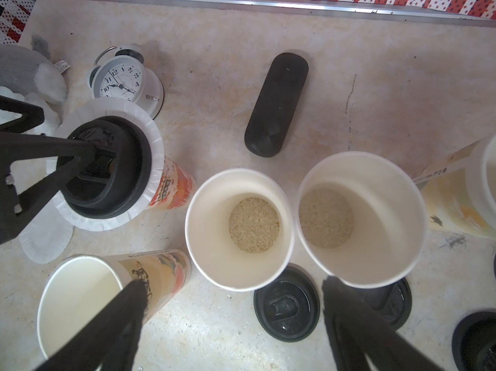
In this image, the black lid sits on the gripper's left.
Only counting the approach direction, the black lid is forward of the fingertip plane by 10 centimeters.
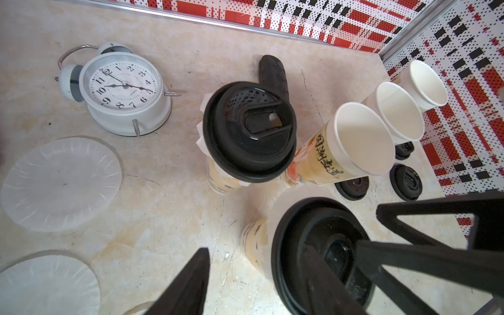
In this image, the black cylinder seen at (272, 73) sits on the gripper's right.
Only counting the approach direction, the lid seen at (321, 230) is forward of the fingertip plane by 3 centimeters.
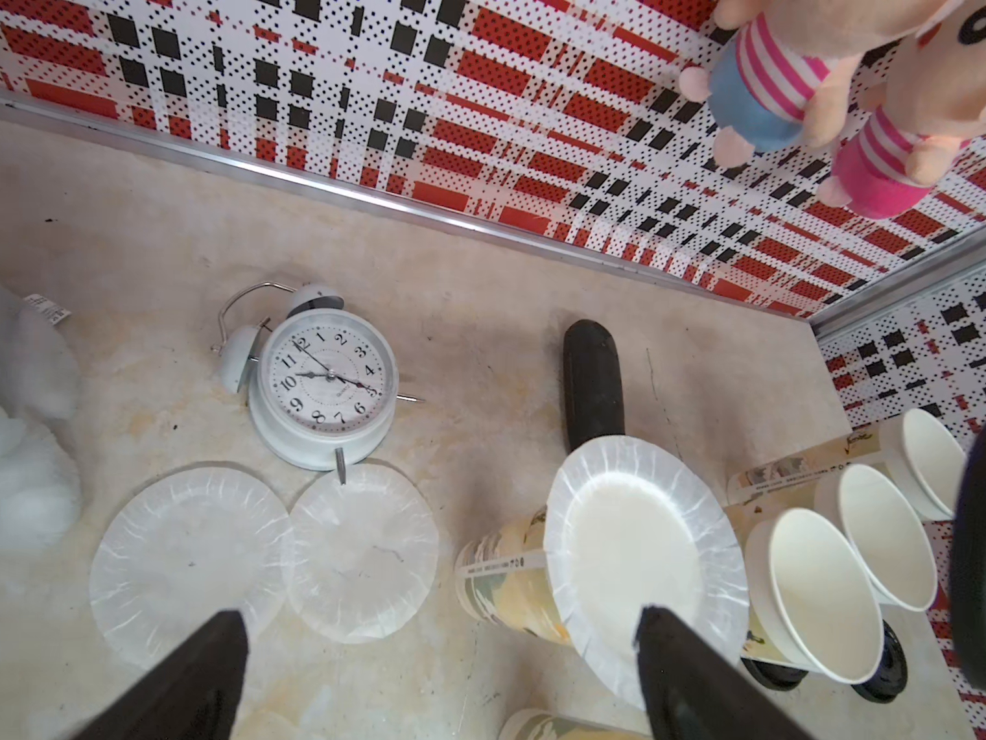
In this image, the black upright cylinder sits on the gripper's right.
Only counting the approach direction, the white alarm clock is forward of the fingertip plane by 23 centimeters.
